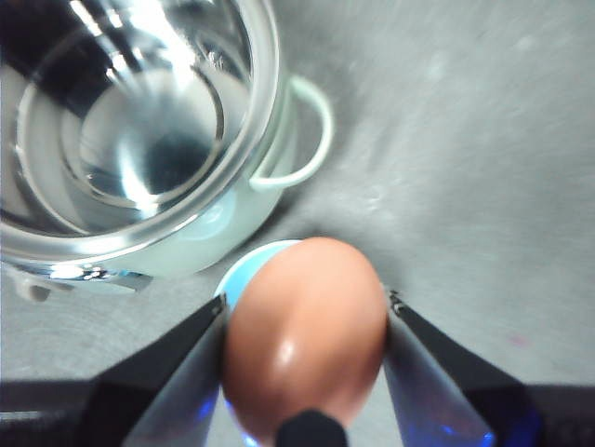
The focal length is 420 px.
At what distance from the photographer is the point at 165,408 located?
0.088m

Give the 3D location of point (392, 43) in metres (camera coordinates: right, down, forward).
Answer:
(0.084, -0.171, 0.402)

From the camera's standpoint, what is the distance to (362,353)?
11.3cm

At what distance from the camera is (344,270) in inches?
4.87

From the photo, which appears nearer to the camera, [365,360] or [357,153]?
[365,360]

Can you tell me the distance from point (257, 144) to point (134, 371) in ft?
0.571

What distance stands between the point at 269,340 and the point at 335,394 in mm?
21

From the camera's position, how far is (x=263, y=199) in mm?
293

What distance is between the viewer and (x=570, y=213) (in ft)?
1.201

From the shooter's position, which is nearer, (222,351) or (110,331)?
(222,351)

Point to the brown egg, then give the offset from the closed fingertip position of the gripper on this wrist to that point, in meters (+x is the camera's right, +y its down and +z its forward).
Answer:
[306,340], offset (0.000, 0.004, -0.027)

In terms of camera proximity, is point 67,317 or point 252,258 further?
point 67,317

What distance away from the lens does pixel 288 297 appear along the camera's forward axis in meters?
0.115

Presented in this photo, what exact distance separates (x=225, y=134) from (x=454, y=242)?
21.5cm

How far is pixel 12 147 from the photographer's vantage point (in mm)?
311

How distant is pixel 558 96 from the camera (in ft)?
1.266

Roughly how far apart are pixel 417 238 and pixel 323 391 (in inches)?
10.95

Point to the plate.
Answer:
(246, 274)

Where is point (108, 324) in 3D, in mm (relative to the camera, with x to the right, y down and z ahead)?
(-166, 86, 356)
